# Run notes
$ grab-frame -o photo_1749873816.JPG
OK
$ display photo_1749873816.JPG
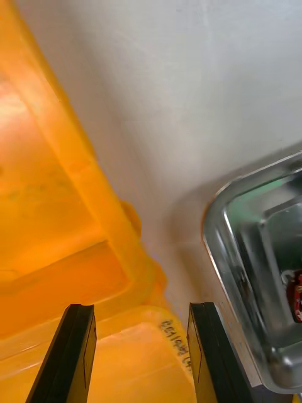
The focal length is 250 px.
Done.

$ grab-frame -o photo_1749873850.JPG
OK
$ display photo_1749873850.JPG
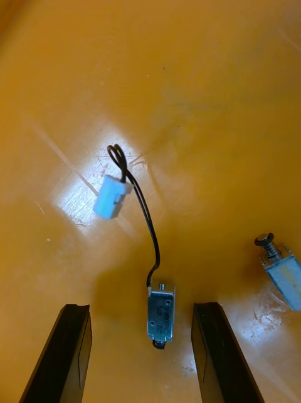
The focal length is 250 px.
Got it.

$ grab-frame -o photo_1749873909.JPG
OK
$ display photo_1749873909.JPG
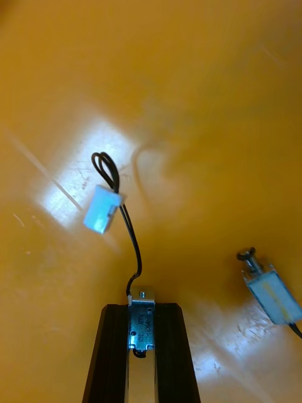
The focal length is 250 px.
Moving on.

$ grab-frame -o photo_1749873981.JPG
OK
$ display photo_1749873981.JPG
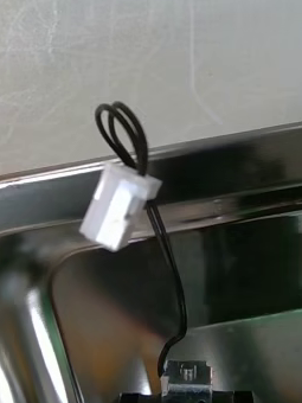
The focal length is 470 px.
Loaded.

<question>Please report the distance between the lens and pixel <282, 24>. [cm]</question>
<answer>11.4 centimetres.</answer>
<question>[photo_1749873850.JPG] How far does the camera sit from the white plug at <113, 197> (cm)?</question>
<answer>9.9 centimetres.</answer>
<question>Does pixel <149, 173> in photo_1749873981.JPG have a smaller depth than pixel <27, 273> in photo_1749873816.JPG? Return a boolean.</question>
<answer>True</answer>
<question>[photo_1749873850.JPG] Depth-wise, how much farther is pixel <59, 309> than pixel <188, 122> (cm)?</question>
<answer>2.8 centimetres.</answer>
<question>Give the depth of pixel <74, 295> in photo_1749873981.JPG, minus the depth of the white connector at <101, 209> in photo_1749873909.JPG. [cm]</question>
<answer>3.9 centimetres.</answer>
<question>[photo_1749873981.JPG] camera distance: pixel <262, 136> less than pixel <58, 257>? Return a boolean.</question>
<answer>True</answer>
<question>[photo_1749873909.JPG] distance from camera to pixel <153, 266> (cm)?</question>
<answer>10.0 centimetres.</answer>
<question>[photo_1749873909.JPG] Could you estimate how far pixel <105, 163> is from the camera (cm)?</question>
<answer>9.4 centimetres.</answer>
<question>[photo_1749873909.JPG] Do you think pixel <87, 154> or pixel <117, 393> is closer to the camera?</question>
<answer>Pixel <117, 393>.</answer>
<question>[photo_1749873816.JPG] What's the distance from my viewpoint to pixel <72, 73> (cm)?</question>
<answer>17.0 centimetres.</answer>
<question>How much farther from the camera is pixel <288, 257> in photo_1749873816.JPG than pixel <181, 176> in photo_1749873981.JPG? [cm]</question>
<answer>13.8 centimetres.</answer>
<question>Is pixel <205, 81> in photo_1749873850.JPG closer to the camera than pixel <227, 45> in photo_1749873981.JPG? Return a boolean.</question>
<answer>True</answer>
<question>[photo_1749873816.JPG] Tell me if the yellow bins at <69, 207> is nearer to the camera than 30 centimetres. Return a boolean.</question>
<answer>True</answer>
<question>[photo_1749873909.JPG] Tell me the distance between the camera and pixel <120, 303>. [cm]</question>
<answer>10.6 centimetres.</answer>
